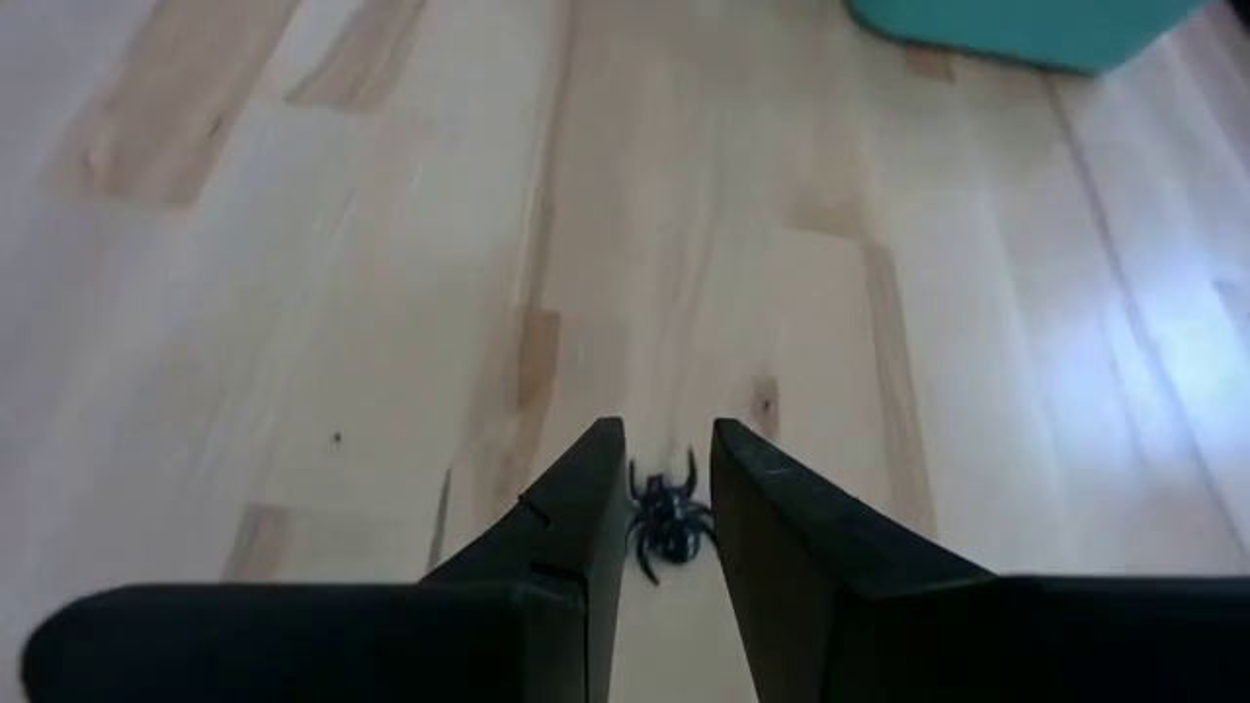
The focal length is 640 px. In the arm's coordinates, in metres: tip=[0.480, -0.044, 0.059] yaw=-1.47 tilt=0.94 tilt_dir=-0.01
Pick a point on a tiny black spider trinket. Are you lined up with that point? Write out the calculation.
Tiny black spider trinket: pixel (670, 518)
Spot straight below the gripper: (626, 540)
Error right in the image ≈ 0.012 m
Error up in the image ≈ 0.006 m
Image right, in the arm's axes = (cos(yaw), sin(yaw)) = (cos(-1.47), sin(-1.47)) = (0.101, -0.995)
Image up, in the arm's axes = (-sin(yaw), cos(yaw)) = (0.995, 0.101)
Move = error right * image right + error up * image up = 0.012 * (0.101, -0.995) + 0.006 * (0.995, 0.101) = (0.007, -0.011) m
Target = tip + move = (0.480, -0.044) + (0.007, -0.011) = (0.487, -0.055) m
Distance to move = sqrt(0.007^2 + (-0.011)^2) = 0.013 m
Lined up (within 0.02 m)? 0.013 < 0.02, so yes
